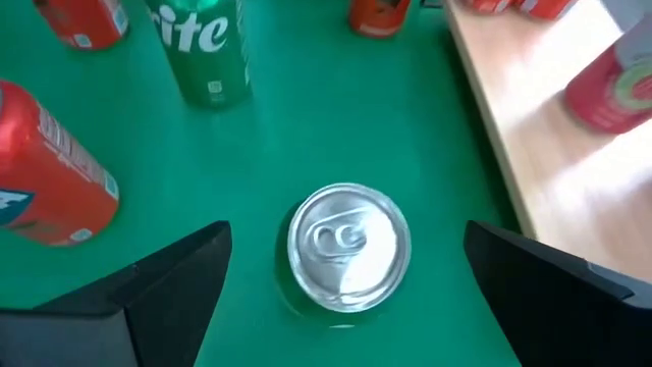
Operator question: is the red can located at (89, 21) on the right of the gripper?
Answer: no
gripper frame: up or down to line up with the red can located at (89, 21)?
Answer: To aim directly at the red can located at (89, 21), the end effector must shift, in its own frame, up.
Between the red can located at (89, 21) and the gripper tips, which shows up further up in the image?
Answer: The red can located at (89, 21) is further up in the image.
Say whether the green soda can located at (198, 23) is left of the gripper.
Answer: yes
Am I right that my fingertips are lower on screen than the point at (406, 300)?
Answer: No.
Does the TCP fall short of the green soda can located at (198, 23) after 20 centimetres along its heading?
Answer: no
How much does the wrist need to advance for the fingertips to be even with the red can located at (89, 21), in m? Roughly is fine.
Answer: The remaining forward travel before the fingers are even with the red can located at (89, 21) is 0.22 metres.
